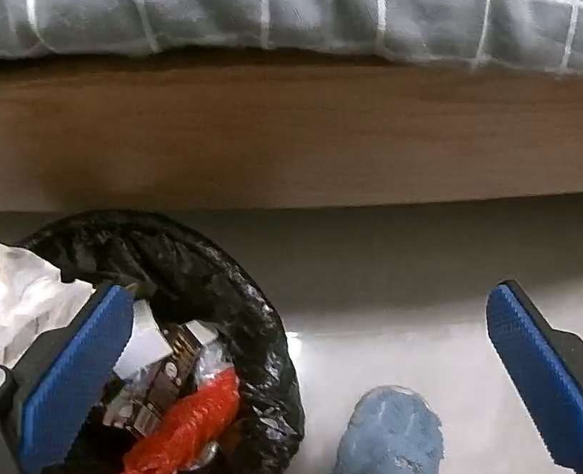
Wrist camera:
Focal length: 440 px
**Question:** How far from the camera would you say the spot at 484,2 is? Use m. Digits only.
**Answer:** 0.151

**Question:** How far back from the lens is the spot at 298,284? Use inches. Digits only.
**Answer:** 22.9

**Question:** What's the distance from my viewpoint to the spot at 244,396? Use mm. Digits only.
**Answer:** 308

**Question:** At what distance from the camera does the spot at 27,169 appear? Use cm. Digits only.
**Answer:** 27.9

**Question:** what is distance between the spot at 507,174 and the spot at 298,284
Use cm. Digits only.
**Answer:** 32.6

